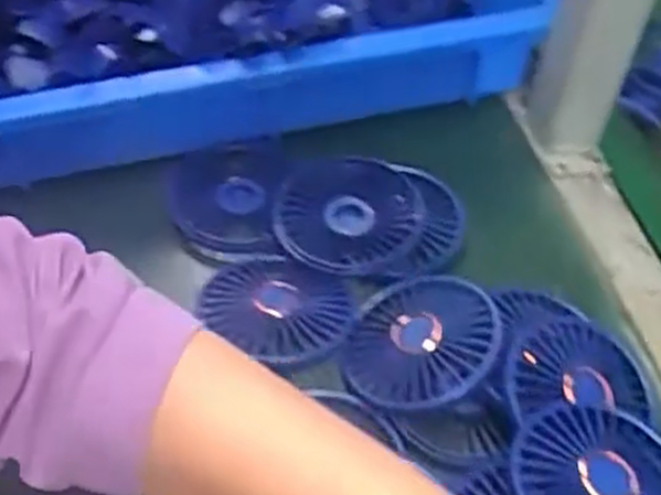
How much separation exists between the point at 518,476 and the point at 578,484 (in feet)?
0.095

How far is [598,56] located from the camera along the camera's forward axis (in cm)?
53.9

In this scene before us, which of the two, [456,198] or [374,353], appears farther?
[456,198]

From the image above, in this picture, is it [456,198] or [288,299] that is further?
[456,198]

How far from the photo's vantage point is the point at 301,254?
0.513 meters

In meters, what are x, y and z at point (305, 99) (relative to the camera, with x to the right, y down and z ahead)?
(-0.016, -0.094, 0.557)

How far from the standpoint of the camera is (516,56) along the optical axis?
57.3cm

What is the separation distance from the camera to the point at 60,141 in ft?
1.696

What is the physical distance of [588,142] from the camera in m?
0.584

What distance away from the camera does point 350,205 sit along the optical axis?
53.2 cm

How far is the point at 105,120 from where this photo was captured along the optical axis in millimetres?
509

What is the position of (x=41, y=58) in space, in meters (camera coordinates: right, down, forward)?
(-0.173, -0.113, 0.526)

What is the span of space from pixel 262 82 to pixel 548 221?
197 millimetres

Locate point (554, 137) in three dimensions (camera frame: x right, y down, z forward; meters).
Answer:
(0.149, -0.073, 0.579)

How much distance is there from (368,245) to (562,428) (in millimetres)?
157

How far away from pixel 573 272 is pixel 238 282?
201 mm

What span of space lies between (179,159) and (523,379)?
26.1cm

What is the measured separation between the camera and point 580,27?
528 mm

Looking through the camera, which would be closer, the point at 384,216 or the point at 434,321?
the point at 434,321

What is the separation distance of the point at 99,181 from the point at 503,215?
260 mm

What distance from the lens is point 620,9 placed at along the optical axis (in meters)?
0.513
